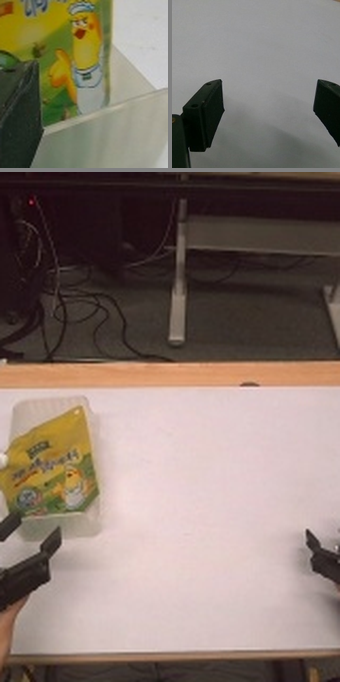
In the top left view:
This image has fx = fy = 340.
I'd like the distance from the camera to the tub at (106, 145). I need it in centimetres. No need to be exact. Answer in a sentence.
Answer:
The estimated depth of the tub at (106, 145) from the camera is 17 cm.
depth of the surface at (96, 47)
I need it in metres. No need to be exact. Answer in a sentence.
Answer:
Looking through the camera, the surface at (96, 47) is about 0.21 m away.
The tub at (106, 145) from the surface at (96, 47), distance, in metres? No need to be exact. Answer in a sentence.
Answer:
The vector from the tub at (106, 145) to the surface at (96, 47) has a length of 0.07 m.
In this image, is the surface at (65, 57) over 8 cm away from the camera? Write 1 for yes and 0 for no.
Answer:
1
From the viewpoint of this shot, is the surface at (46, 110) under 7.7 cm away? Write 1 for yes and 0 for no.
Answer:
0
